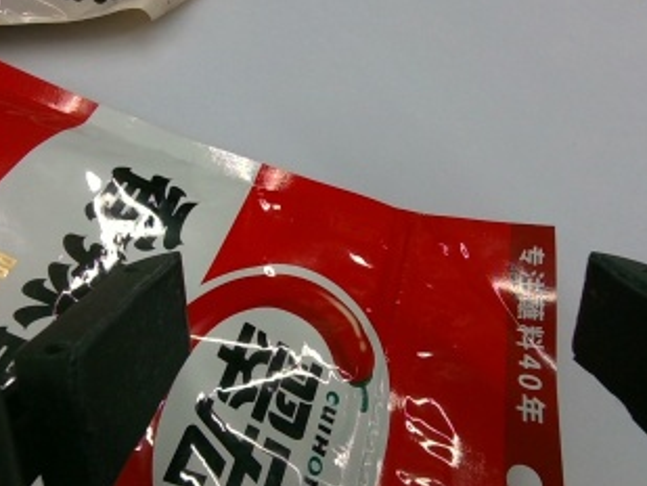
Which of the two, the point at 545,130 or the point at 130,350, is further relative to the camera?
the point at 545,130

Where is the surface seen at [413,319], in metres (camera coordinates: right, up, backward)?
(0.027, -0.023, -0.134)

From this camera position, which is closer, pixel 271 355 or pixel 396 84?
pixel 271 355

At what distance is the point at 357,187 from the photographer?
16.5cm

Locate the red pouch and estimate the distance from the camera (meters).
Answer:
[319, 346], 0.126 meters

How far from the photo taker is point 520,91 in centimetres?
21.6

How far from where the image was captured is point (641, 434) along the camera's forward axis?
0.14m

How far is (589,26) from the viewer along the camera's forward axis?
0.860 ft

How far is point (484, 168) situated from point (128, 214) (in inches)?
5.28

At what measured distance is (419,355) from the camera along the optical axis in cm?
12.7

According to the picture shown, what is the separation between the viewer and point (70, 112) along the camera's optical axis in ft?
0.50

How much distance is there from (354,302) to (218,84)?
0.10 meters

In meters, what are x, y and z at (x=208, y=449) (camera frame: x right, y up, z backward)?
(-0.027, -0.048, -0.107)

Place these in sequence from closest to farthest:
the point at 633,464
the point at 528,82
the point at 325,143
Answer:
the point at 633,464, the point at 325,143, the point at 528,82

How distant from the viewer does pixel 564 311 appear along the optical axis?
0.510ft

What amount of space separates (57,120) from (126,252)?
2.08 inches

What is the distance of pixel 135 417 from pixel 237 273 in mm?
66

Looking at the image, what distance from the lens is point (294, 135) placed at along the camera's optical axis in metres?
0.17
